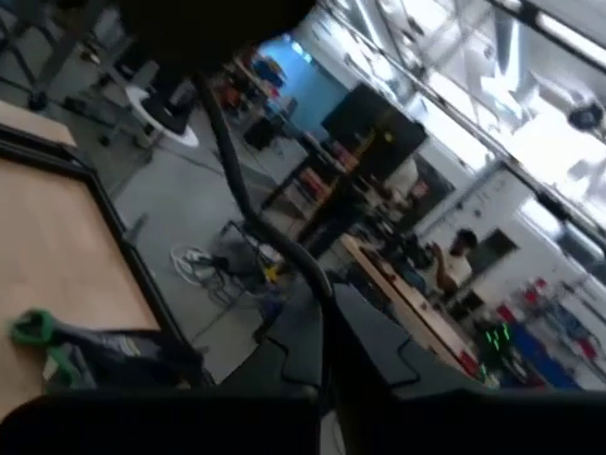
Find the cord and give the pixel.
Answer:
(237, 190)

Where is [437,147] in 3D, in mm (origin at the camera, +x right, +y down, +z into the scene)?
(1595, -954, 4952)

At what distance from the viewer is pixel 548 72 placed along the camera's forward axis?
13.951 feet

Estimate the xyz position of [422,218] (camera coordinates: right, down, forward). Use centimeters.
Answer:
(138.4, -11.0, 484.5)

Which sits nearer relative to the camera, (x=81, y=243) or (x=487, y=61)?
(x=81, y=243)

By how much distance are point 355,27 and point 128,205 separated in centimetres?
397.2

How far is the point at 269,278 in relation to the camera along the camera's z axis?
2.86 meters

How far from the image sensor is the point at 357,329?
0.08 m

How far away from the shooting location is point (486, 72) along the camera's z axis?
4718 mm

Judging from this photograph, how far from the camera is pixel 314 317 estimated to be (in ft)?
0.27

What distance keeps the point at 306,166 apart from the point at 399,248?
3.179ft

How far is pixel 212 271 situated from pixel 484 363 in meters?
1.82

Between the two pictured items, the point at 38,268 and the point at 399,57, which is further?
the point at 399,57

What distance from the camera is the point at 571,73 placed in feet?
13.23

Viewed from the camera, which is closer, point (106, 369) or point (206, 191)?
point (106, 369)

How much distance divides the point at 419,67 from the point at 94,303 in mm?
5247

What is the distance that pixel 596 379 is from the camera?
4280 millimetres

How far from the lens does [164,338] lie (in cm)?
54.0
